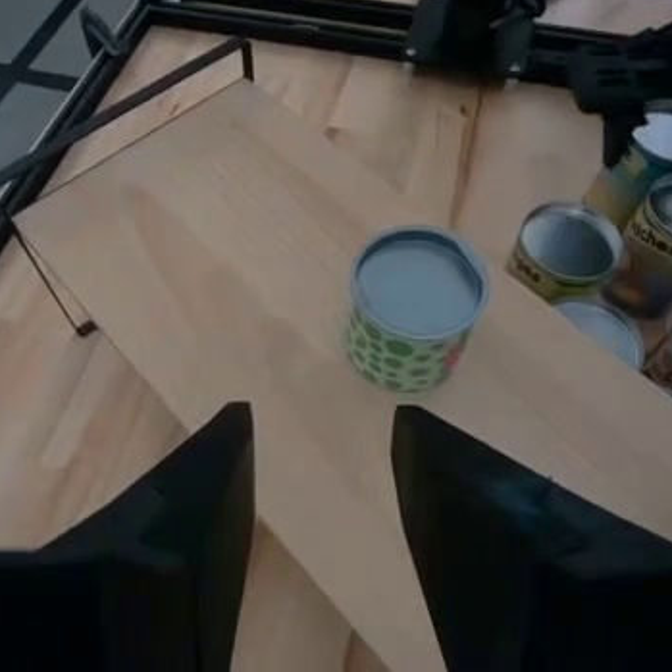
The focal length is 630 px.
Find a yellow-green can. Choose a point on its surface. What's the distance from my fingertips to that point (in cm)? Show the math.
Where the fingertips would meet: pixel (335, 440), depth ≈ 11.0 cm
Yellow-green can: pixel (567, 249), depth ≈ 42.1 cm
Forward = object depth - fingertip depth = 42.1 - 11.0 = 31.1 cm
Right of the fingertips ≈ 18.6 cm
Down from the fingertips ≈ -7.5 cm
Distance = sqrt(forward^2 + right^2 + down^2) = sqrt(31.1^2 + 18.6^2 + (-7.5)^2) = 37.0 cm
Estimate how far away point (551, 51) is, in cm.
65.3
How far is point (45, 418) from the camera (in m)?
0.484
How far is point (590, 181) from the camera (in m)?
0.577
